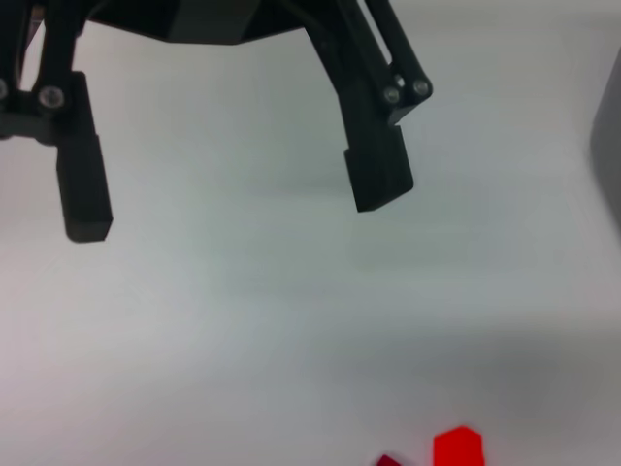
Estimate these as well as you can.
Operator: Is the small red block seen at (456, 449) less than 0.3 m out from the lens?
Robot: yes
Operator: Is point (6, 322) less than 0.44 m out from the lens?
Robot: yes
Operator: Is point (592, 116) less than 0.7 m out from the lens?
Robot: yes
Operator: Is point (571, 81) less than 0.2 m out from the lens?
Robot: no
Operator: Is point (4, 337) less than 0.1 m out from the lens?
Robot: no
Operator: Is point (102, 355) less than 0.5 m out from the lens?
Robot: yes
